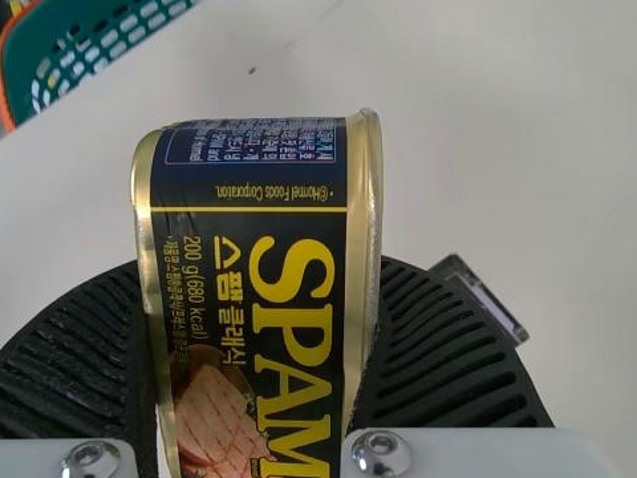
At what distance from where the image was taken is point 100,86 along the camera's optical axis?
0.499 metres

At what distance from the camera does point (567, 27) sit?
1.177ft

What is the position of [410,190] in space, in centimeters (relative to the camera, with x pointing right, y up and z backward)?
(5.8, 3.0, -33.2)

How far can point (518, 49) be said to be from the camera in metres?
0.362

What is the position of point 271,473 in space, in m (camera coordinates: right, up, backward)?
(-0.010, -0.050, -0.109)

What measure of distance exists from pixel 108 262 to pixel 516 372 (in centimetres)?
35.9

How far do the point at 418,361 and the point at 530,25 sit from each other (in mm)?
353

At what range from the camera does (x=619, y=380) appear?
0.243m

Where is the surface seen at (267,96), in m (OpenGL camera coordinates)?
(-0.041, 0.112, -0.416)

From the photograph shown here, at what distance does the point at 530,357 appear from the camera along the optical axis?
0.260 meters

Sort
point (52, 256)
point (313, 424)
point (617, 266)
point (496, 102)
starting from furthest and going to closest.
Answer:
point (52, 256) → point (496, 102) → point (617, 266) → point (313, 424)

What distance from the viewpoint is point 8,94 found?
594 mm

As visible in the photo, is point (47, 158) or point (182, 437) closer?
point (182, 437)

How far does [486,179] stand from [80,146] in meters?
0.351

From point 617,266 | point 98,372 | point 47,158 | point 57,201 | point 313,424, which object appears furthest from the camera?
point 47,158

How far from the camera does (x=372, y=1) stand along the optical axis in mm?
433

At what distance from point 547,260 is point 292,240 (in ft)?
0.749

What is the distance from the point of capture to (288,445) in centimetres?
10.6

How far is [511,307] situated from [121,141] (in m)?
0.345

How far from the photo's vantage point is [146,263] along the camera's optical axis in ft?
0.318

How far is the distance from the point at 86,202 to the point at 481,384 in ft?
1.345

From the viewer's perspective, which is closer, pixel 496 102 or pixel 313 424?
pixel 313 424

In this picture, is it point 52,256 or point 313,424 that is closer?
point 313,424
